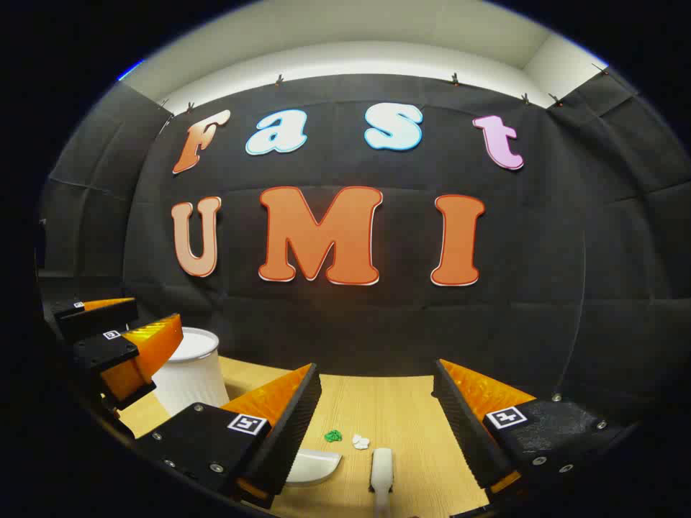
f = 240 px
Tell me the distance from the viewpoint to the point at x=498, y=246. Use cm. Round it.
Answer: 63 cm
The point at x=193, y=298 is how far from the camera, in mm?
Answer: 770 mm
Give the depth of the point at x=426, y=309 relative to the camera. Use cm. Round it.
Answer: 67 cm
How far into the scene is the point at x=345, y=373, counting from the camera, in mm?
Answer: 722 mm
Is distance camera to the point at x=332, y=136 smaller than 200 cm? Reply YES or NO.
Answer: YES
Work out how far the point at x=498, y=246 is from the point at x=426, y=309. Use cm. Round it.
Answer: 34 cm
